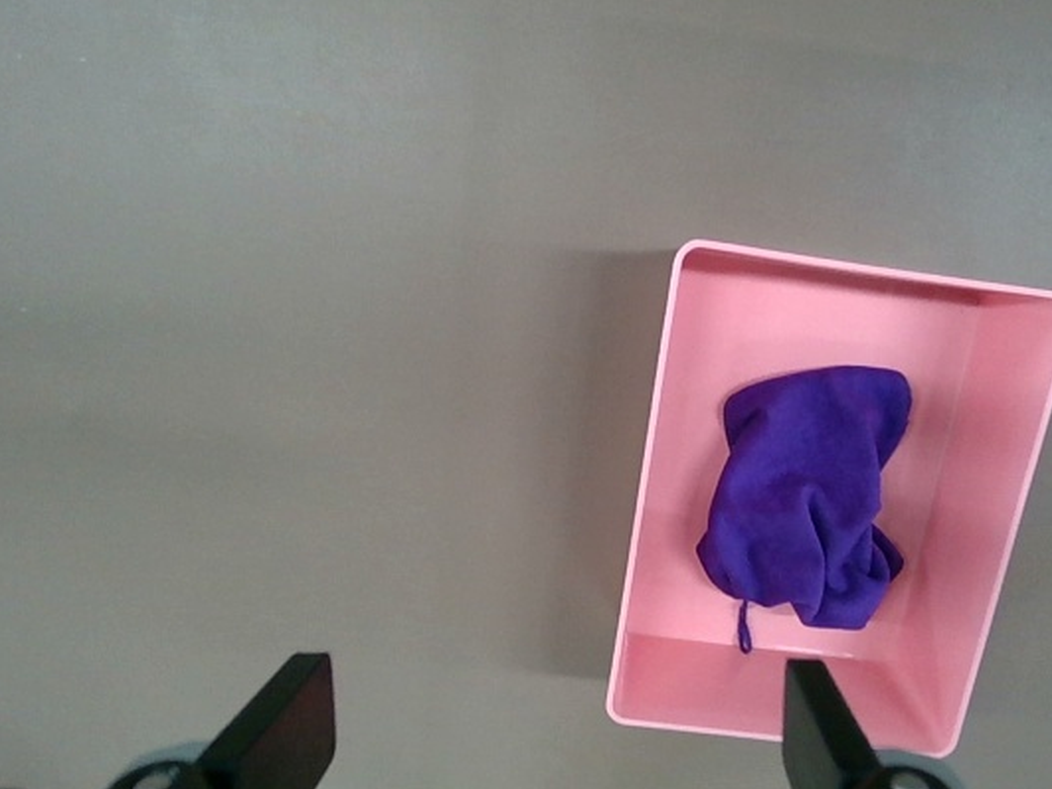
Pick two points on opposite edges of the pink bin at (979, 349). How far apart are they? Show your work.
Actual size ≈ 25.4 cm
Edges: (640, 477), (1014, 534)
Size in pixels = sqrt((1014 - 640)^2 + (534 - 477)^2) = 378 px
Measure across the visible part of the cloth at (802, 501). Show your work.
Actual size ≈ 17.6 cm
Edges: (797, 614), (809, 371)
Size in pixels = sqrt((809 - 797)^2 + (614 - 371)^2) = 243 px
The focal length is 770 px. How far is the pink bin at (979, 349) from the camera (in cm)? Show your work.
Depth = focal length * actual size / size in pixels = 770 * 25.4 / 378 = 51.7 cm
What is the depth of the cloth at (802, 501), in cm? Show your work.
Depth = focal length * actual size / size in pixels = 770 * 17.6 / 243 = 55.8 cm
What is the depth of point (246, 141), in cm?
51.5
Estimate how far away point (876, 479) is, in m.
0.54
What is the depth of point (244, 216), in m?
0.53
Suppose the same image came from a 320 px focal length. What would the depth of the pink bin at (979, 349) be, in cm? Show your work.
Depth = focal length * actual size / size in pixels = 320 * 25.4 / 378 = 21.5 cm
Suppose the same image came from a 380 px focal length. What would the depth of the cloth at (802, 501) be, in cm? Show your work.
Depth = focal length * actual size / size in pixels = 380 * 17.6 / 243 = 27.5 cm
